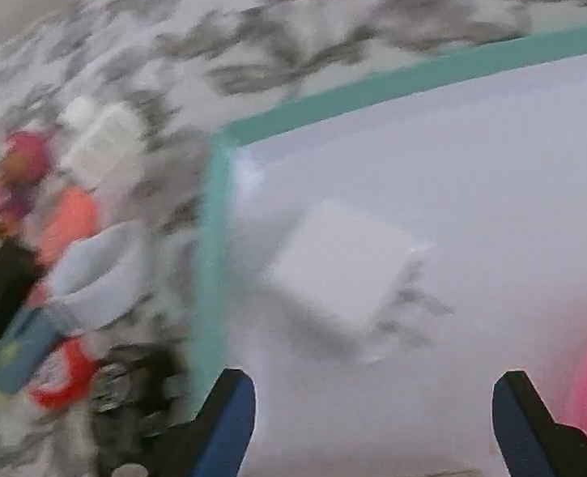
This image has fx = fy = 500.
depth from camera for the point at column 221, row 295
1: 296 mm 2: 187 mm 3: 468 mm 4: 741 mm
2

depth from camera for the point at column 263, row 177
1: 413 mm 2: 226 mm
2

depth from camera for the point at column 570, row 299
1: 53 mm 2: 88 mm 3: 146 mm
3

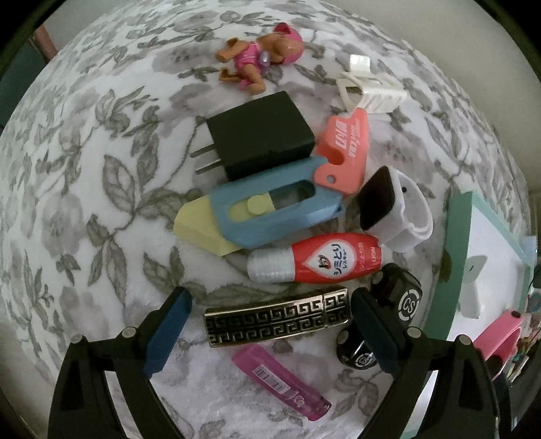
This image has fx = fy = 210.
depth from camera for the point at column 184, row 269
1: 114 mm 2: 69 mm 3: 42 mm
1

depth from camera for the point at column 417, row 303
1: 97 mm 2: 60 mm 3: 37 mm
1

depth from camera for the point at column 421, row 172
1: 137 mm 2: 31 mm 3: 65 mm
1

